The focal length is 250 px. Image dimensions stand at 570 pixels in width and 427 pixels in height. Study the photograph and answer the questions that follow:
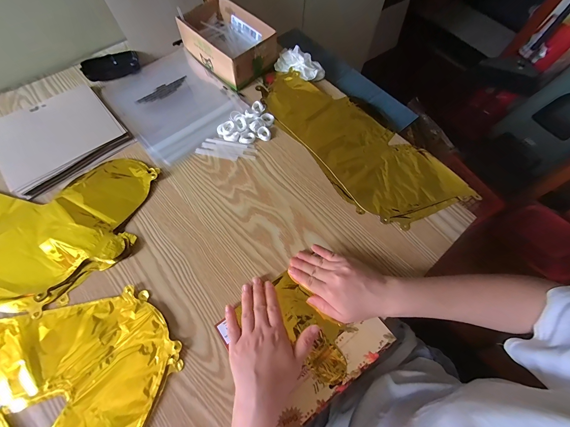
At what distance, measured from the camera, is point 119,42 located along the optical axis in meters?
0.609

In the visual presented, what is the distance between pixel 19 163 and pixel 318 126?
1.786ft

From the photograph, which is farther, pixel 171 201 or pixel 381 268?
pixel 171 201

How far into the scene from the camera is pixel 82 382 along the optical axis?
1.066 ft

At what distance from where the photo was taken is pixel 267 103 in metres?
0.535

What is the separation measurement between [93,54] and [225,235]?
0.570 m

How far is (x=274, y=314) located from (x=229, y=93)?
453 mm

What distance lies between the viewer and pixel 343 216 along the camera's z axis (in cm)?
43.5

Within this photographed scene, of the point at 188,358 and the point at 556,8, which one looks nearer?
the point at 188,358

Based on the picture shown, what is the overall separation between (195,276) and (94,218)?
0.644 feet

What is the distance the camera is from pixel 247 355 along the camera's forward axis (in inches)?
12.43

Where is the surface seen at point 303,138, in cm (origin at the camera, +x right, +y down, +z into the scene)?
(3.8, -14.8, 50.0)

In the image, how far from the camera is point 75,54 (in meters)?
0.580

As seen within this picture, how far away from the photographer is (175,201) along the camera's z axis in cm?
43.7

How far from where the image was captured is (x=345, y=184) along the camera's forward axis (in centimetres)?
45.6

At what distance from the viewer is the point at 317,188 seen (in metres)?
0.455

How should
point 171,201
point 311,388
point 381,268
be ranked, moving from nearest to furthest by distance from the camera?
point 311,388 → point 381,268 → point 171,201

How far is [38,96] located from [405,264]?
2.587ft

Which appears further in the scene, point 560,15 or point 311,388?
point 560,15

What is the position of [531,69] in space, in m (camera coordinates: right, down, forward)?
(1.400, -0.815, 1.436)

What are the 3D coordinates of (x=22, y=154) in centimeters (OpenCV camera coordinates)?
(-46.9, -10.5, 45.5)

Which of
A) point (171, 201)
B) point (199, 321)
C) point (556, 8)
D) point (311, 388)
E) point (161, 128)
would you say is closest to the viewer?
point (311, 388)

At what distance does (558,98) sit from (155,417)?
7.370ft
